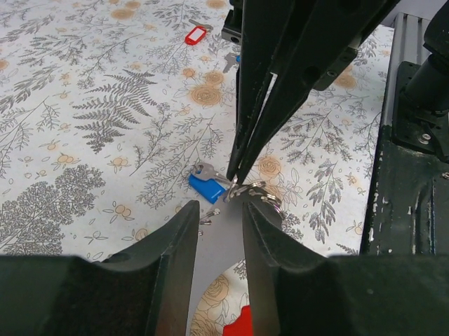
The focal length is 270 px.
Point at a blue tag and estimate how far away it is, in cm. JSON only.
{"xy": [209, 188], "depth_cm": 28.6}
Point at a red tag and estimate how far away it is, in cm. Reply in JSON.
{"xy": [197, 34], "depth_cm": 45.6}
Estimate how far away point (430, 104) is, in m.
0.366
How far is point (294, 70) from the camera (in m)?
0.122
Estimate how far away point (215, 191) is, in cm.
28.3
